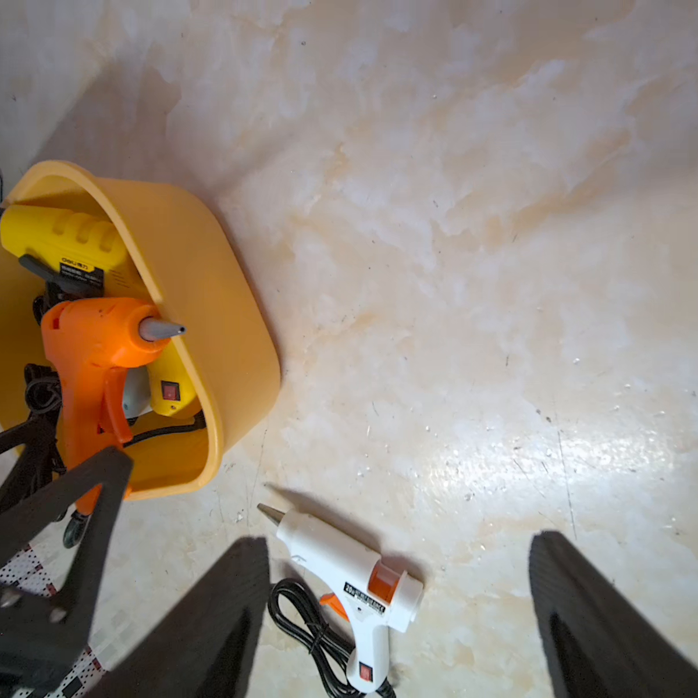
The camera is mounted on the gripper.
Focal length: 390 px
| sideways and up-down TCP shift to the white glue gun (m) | left by 0.011 and down by 0.157 |
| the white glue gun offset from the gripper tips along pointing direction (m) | 0.092 |
